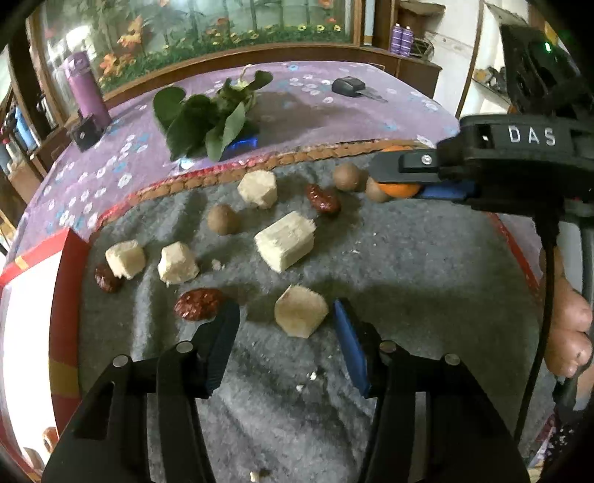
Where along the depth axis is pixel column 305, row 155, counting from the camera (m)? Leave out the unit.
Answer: 0.197
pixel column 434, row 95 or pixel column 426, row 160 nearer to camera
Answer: pixel column 426, row 160
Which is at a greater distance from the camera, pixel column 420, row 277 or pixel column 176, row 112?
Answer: pixel column 176, row 112
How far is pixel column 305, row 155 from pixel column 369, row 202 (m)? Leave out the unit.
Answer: 0.072
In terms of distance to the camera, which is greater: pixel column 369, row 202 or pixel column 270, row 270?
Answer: pixel column 369, row 202
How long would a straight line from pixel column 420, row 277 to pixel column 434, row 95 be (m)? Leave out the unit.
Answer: 1.677
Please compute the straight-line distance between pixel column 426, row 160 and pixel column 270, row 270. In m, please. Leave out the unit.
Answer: 0.110
